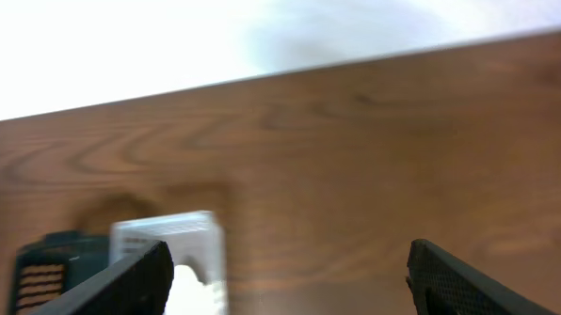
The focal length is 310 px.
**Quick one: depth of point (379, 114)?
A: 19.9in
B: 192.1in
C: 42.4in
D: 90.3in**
A

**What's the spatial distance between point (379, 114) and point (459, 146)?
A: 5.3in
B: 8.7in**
A

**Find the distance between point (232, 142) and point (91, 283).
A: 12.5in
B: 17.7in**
B

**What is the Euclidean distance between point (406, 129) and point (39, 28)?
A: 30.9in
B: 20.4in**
B

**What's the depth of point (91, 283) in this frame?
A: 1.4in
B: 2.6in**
B

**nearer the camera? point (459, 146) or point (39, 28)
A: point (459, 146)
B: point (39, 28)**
B

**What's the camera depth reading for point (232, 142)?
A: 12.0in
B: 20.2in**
B

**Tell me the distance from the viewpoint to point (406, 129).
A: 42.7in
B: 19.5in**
B

